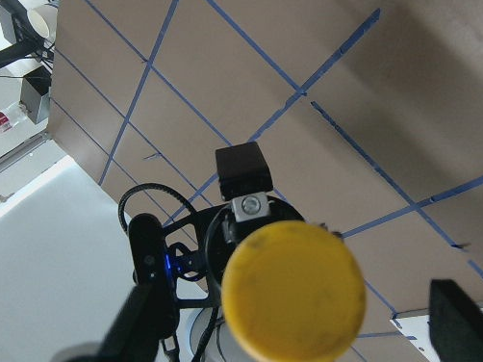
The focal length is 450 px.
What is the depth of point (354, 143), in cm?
65.7
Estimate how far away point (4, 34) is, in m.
1.298
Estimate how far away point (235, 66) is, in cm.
71.2
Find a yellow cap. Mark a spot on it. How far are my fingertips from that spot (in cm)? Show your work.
Where the fingertips would meet: at (290, 292), depth ≈ 16.0 cm
Yellow cap: at (292, 287), depth ≈ 20.9 cm
Forward = object depth − fingertip depth = 20.9 − 16.0 = 4.9 cm
Right of the fingertips ≈ 0.5 cm
Down from the fingertips ≈ 1.5 cm
Straight-line distance = √(forward² + right² + down²) = √(4.9² + 0.5² + 1.5²) = 5.1 cm
